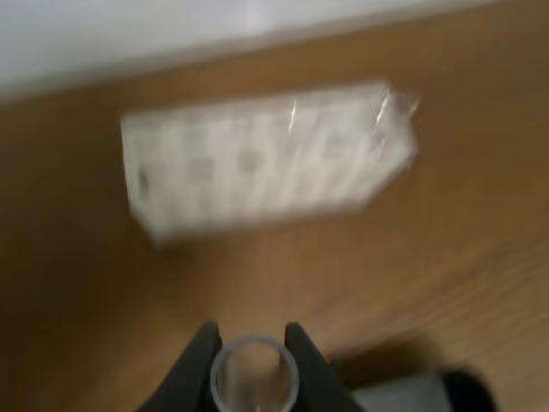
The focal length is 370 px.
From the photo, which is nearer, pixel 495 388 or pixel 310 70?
pixel 495 388

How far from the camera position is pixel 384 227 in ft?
1.09

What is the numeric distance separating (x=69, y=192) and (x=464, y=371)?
33.1 cm

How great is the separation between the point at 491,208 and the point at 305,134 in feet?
0.70

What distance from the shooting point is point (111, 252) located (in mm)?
294

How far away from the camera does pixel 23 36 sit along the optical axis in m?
0.28

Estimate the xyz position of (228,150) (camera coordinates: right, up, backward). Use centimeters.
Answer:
(-3.0, 3.6, -23.8)

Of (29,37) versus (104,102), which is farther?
(104,102)

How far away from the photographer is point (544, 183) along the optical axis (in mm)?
368

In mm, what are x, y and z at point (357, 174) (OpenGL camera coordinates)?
(56, 21, -255)

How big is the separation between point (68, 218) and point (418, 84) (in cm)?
36.2

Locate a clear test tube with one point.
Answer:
[254, 374]

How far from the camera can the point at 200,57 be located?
366 millimetres

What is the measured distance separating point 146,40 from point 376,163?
229 mm

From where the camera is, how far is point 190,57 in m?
0.36

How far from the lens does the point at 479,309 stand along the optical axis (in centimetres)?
31.6

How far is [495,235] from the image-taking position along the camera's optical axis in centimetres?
34.3
